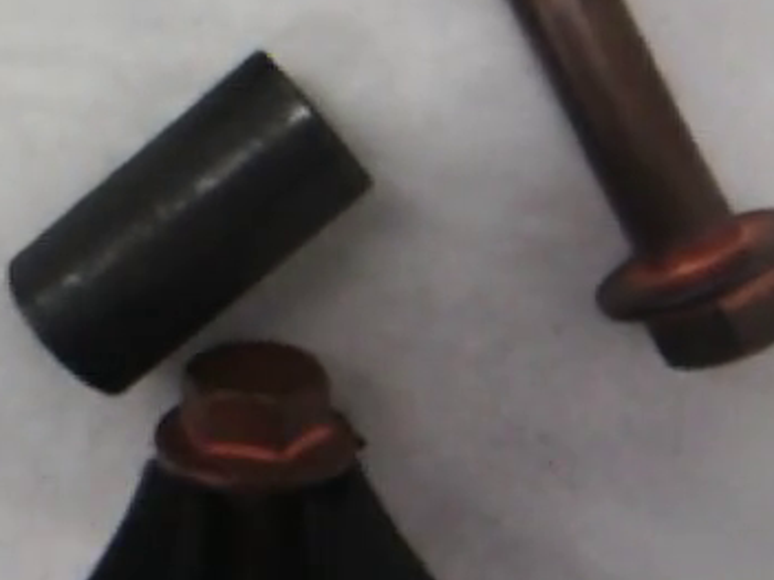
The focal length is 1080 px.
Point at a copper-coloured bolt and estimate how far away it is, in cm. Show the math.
Pixel: (254, 428)
Endpoints: (168, 416), (340, 416)
Size in pixels = 340 − 168 = 172 px
Physical size ≈ 1.7 cm
Depth = focal length × physical size / size in pixels = 1080 × 1.7 / 172 = 10.7 cm
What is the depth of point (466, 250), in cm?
11.7
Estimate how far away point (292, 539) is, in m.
0.10
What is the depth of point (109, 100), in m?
0.12
